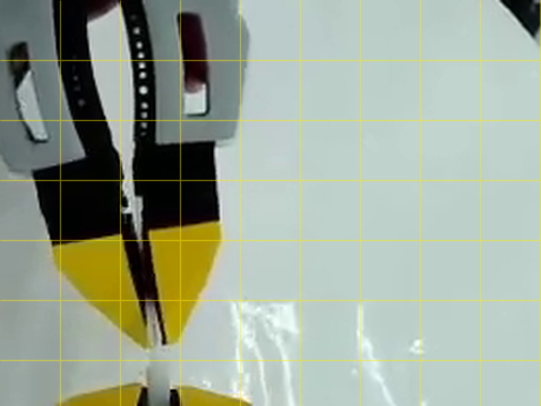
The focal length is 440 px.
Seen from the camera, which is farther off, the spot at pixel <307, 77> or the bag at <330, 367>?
The spot at pixel <307, 77>.
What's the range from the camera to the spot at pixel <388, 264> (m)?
0.303 metres.
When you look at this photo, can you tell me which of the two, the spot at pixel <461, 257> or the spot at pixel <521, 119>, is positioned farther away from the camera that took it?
The spot at pixel <521, 119>.
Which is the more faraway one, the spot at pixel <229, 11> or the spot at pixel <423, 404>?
The spot at pixel <423, 404>.
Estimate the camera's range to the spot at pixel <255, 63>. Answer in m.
0.368 metres.
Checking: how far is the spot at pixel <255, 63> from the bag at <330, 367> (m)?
0.254 metres.
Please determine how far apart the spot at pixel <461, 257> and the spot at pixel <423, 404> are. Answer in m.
0.137 metres.
